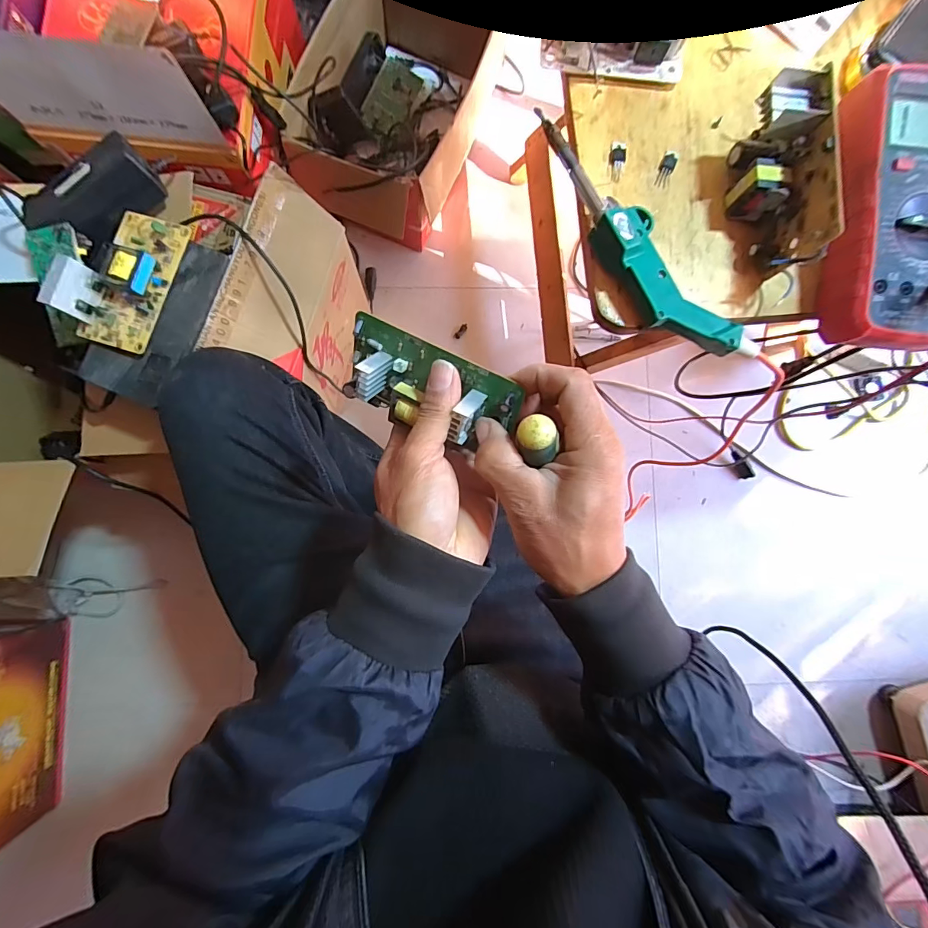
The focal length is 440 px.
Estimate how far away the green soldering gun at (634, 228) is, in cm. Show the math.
Edge pixels: (534, 110), (734, 353)
True size ~ 22.5 cm
Size in pixels = sqrt((734 - 534)**2 + (353 - 110)**2) = 315 px
Distance from the camera = focal length * true size / size in pixels = 440 * 22.5 / 315 = 31.4 cm
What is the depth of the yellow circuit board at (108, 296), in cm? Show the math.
Edge pixels: (136, 213), (84, 339)
True size ~ 14.6 cm
Size in pixels = sqrt((136 - 84)**2 + (339 - 213)**2) = 136 px
Distance from the camera = focal length * true size / size in pixels = 440 * 14.6 / 136 = 47.2 cm
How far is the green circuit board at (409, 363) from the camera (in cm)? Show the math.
Edge pixels: (353, 354), (515, 429)
True size ~ 11.8 cm
Size in pixels = sqrt((515 - 353)**2 + (429 - 354)**2) = 179 px
Distance from the camera = focal length * true size / size in pixels = 440 * 11.8 / 179 = 29.0 cm
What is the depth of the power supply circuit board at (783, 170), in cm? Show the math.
Edge pixels: (784, 68), (794, 265)
True size ~ 13.6 cm
Size in pixels = sqrt((794 - 784)**2 + (265 - 68)**2) = 197 px
Distance from the camera = focal length * true size / size in pixels = 440 * 13.6 / 197 = 30.4 cm
